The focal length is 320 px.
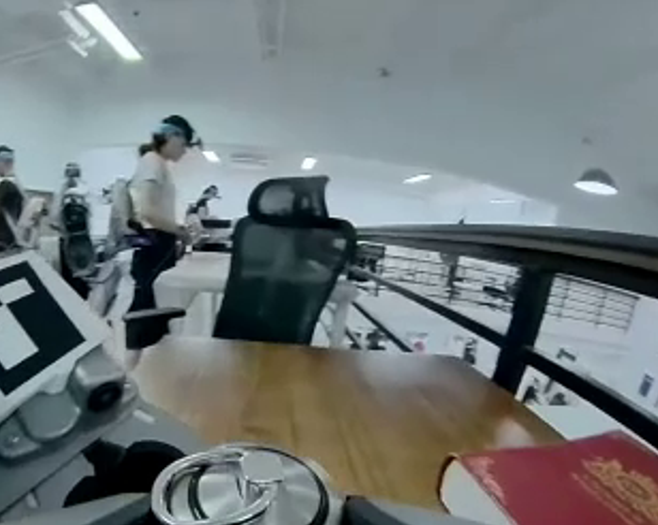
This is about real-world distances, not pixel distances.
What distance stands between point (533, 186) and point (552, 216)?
3.075 ft

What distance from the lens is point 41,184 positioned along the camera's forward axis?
3.181 metres

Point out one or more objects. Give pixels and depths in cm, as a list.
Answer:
- brushed-steel screw lid [242,523]: 6.1 cm

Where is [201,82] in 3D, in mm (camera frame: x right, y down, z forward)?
(-1487, -2354, 3772)

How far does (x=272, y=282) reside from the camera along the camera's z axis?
1.073 meters

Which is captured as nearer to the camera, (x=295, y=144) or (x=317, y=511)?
(x=317, y=511)

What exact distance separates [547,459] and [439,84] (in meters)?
4.445

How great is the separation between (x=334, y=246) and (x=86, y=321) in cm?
90.6

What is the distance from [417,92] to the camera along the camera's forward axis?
12.802 feet

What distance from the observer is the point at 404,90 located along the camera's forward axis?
12.795 ft

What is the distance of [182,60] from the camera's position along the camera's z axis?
363.8 cm

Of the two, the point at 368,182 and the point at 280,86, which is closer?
the point at 280,86

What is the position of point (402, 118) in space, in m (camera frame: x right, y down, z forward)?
(0.931, -1.789, 4.041)

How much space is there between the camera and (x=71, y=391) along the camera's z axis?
104mm

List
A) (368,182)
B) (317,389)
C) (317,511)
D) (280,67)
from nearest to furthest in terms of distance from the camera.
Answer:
1. (317,511)
2. (317,389)
3. (280,67)
4. (368,182)

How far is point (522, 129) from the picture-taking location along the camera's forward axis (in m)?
3.999

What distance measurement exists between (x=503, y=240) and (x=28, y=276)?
74.2 cm

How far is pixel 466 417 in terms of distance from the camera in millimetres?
387
